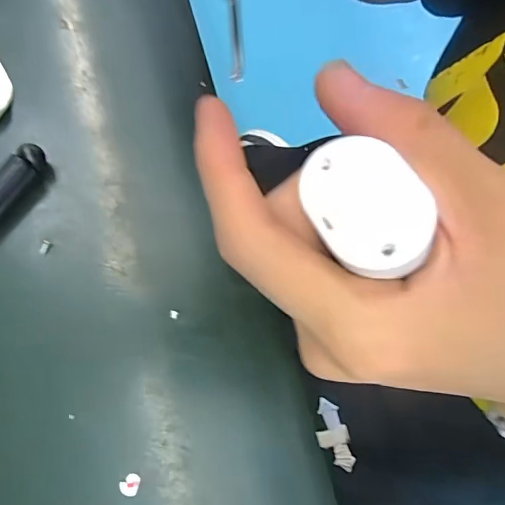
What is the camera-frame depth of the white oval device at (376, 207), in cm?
10.6
